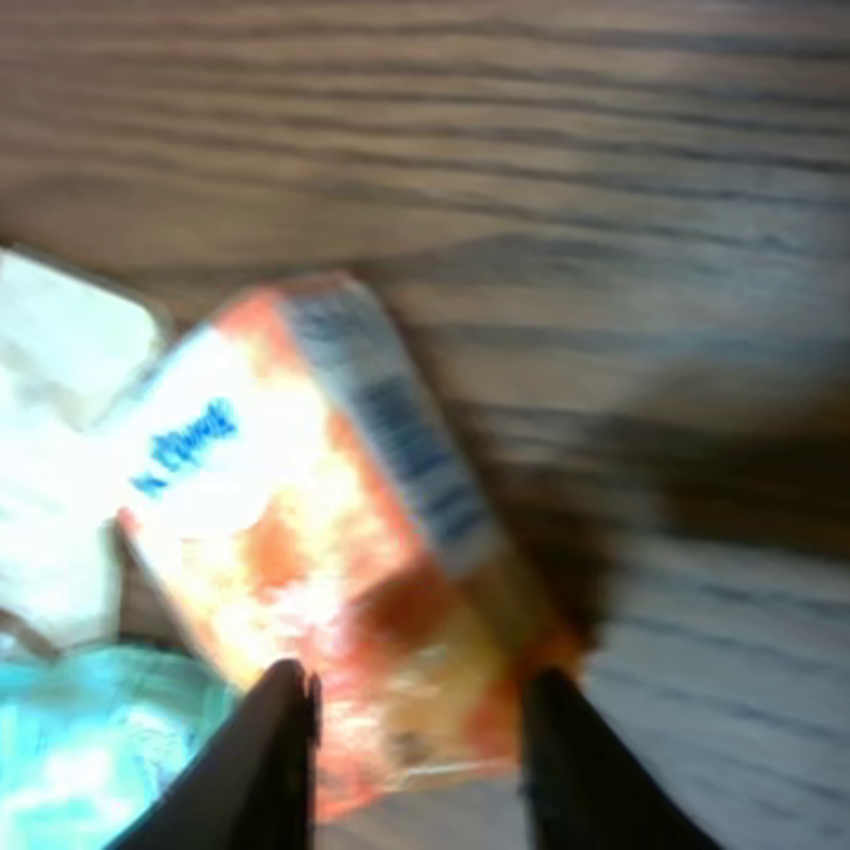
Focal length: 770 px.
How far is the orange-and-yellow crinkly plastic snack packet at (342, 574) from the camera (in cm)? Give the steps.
Actual size ≈ 7.3 cm
Edge pixels: (201, 331), (461, 778)
Size in pixels = √((461 - 201)² + (778 - 331)²) = 517 px
Depth = focal length · actual size / size in pixels = 770 · 7.3 / 517 = 10.9 cm
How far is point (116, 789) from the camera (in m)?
0.164
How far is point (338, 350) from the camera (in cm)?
10.8
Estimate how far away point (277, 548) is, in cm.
11.2
